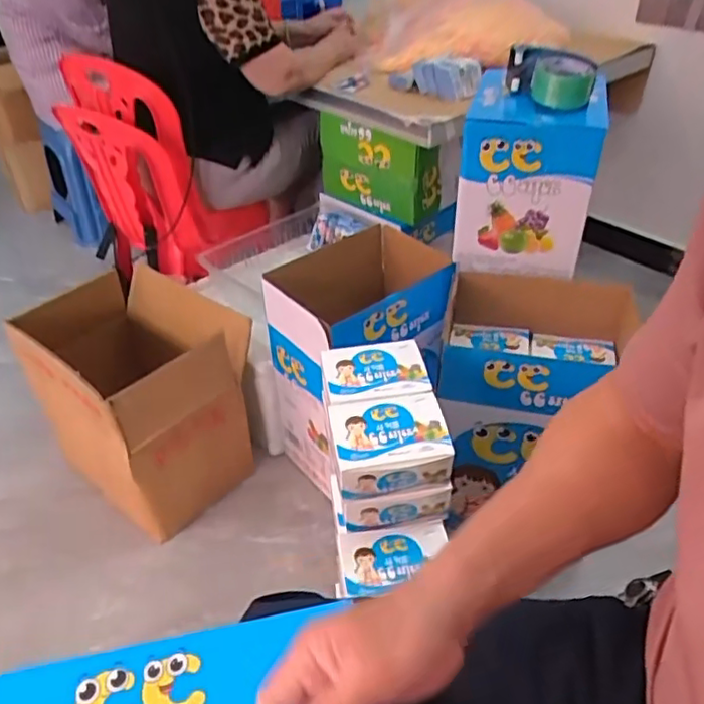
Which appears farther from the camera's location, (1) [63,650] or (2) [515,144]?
(1) [63,650]

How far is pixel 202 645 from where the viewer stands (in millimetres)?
513

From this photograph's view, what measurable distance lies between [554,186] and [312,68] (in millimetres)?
743

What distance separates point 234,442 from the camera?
126.4cm

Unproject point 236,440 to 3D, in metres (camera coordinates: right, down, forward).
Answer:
(-0.233, 0.178, 1.265)

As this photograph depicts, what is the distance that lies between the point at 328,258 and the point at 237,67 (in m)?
0.46

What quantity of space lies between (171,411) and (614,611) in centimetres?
80.0

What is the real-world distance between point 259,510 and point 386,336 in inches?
18.62

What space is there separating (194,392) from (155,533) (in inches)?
11.27

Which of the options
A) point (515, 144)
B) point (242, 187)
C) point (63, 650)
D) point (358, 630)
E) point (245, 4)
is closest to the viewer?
point (358, 630)

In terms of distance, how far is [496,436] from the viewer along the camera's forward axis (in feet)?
3.39

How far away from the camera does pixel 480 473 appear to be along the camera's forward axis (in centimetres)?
111.5

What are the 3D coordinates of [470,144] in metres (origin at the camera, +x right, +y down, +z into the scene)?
(0.191, -0.335, 1.010)

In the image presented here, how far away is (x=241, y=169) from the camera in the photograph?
1442 millimetres

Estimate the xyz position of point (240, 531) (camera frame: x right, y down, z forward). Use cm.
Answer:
(-22.2, 35.9, 125.1)

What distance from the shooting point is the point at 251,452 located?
1.32 metres

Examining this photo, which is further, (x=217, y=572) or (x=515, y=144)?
(x=217, y=572)

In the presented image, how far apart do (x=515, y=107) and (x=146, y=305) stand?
75.6 cm

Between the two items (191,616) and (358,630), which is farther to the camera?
(191,616)

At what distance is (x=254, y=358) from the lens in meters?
1.25

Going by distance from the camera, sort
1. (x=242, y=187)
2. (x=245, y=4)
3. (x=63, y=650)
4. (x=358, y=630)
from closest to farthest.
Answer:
(x=358, y=630)
(x=63, y=650)
(x=245, y=4)
(x=242, y=187)

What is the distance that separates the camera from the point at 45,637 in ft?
3.56

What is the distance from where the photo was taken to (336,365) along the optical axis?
872 millimetres
